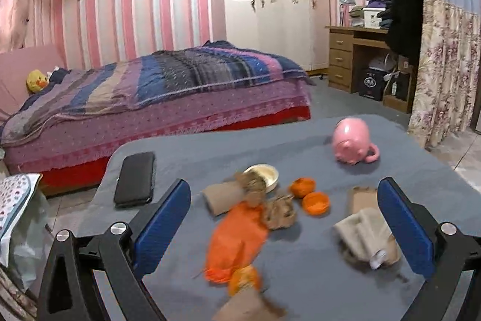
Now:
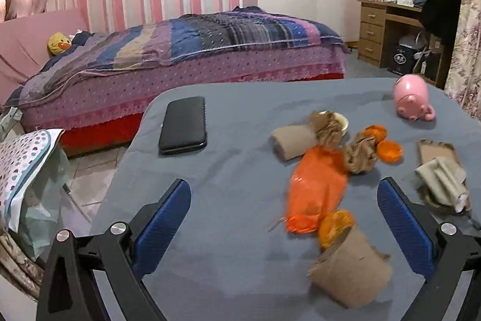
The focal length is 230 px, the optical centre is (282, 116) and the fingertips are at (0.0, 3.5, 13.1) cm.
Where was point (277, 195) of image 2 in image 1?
[202, 248]
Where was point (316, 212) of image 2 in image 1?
[229, 266]
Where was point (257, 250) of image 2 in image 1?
[183, 294]
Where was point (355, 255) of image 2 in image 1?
[241, 309]
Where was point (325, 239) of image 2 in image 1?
[234, 290]
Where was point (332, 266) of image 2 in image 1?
[223, 316]
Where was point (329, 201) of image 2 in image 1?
[244, 256]
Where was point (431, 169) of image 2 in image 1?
[352, 223]
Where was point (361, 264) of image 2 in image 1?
[246, 316]
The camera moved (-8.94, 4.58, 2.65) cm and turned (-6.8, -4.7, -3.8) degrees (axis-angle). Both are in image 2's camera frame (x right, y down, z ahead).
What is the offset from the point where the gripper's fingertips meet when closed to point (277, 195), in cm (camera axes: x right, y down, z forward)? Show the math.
Same point in image 1: (202, 248)
Lens distortion: too large to triangulate
Depth ≈ 26.2 cm
Right of the camera ≈ -0.7 cm
Down from the camera ≈ 9.4 cm
Offset = (right, down, depth) - fingertips = (-0.7, 9.4, 26.2) - (0.0, 3.5, 13.1) = (-0.7, 5.9, 13.1) cm
Between the fingers? no
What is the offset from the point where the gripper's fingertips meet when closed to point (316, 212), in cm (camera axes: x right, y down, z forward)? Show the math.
Same point in image 1: (229, 266)
Lens distortion: too large to triangulate
Depth ≈ 22.2 cm
Right of the camera ≈ 3.5 cm
Down from the camera ≈ 9.9 cm
Offset = (right, down, depth) - fingertips = (3.5, 9.9, 22.2) - (0.0, 3.5, 13.1) = (3.5, 6.4, 9.1) cm
Between the fingers? no
